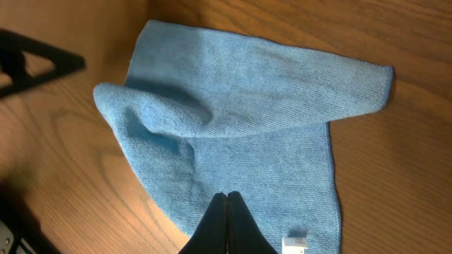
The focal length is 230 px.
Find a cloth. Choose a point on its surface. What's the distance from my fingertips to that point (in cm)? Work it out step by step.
Where the fingertips would meet: pixel (223, 210), depth ≈ 9.5 cm
Cloth: pixel (227, 102), depth ≈ 25.4 cm
Ahead = object depth − fingertip depth = 25.4 − 9.5 = 15.9 cm
Right of the fingertips ≈ 0.4 cm
Down from the fingertips ≈ -6.1 cm
Distance = √(ahead² + right² + down²) = √(15.9² + 0.4² + (-6.1)²) = 17.0 cm
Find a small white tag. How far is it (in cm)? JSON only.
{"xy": [294, 243], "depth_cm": 22.5}
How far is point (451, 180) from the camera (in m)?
0.189
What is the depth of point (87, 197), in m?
0.325
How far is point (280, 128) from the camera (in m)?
0.223
